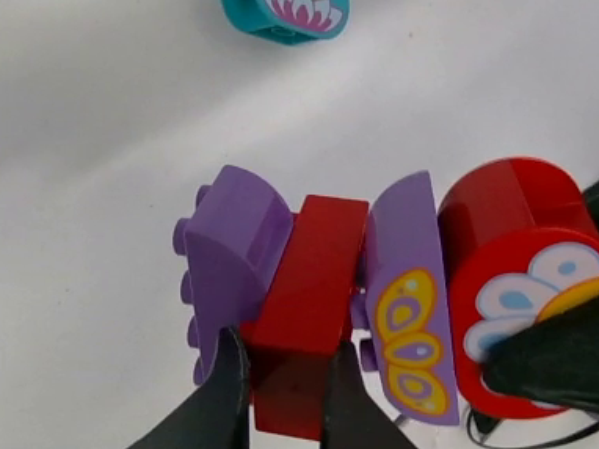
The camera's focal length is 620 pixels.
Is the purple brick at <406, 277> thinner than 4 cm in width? Yep
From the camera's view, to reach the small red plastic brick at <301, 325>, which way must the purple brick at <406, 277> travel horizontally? left
